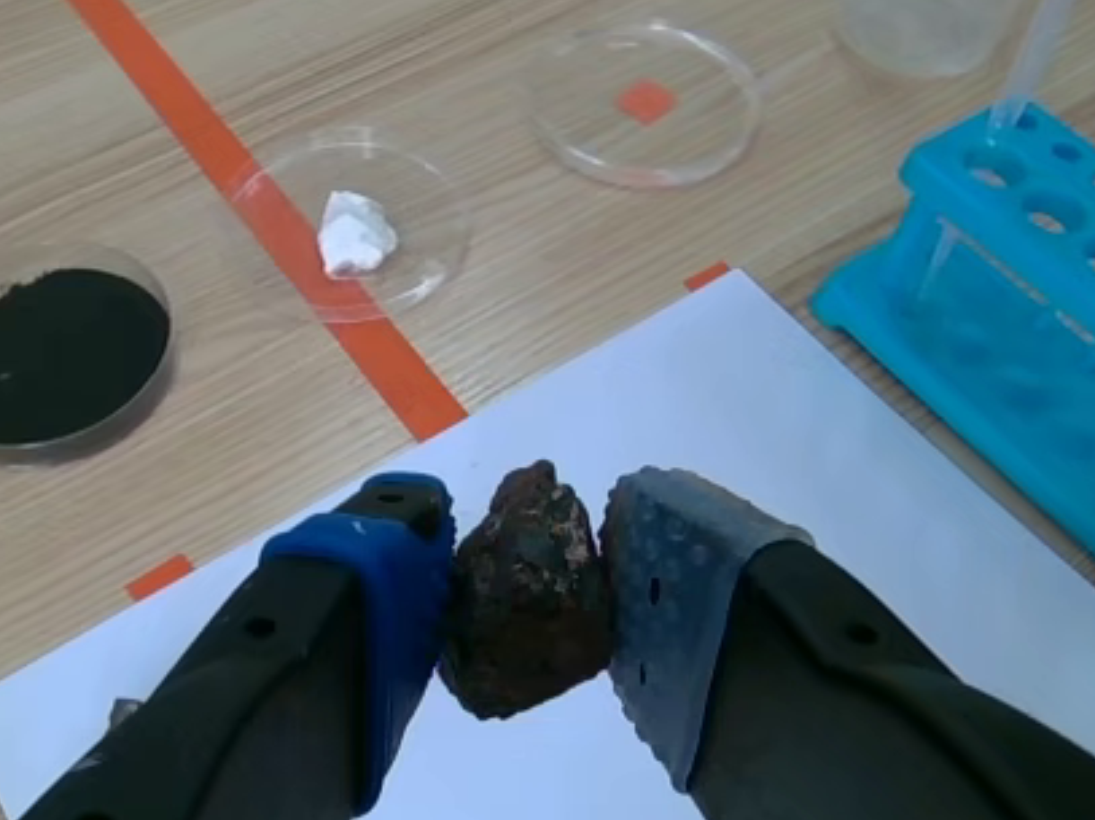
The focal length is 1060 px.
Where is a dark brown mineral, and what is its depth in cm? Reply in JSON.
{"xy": [528, 590], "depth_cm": 12.7}
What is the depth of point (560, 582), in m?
0.128
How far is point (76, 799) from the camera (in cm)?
7.8
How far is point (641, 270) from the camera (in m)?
0.381
